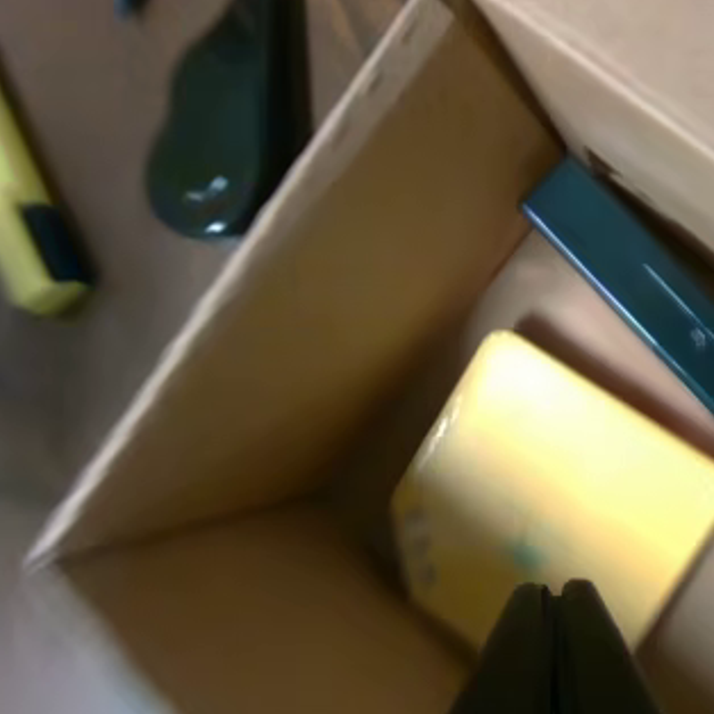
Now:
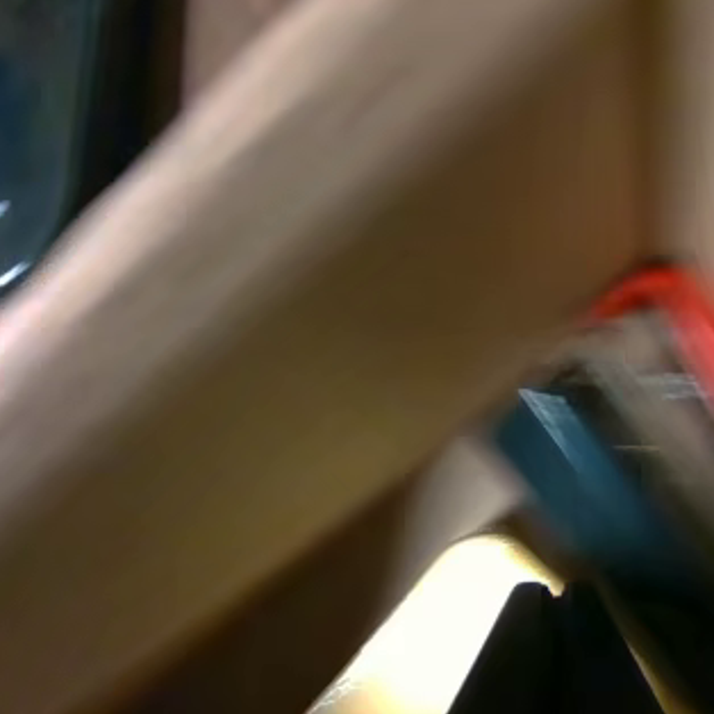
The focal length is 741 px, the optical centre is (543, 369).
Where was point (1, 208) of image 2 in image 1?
[221, 181]
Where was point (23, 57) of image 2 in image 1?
[228, 93]
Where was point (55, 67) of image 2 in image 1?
[246, 95]
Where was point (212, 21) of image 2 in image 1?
[325, 57]
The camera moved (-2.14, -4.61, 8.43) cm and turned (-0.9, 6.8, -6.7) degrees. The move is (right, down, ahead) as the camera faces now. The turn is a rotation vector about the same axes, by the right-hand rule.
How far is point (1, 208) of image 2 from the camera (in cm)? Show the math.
In image 1: (221, 181)
Lens distortion: too large to triangulate
Depth by eye ≈ 12.6 cm
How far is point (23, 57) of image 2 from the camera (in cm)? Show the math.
In image 1: (228, 93)
Lens distortion: too large to triangulate
Depth by eye ≈ 12.7 cm
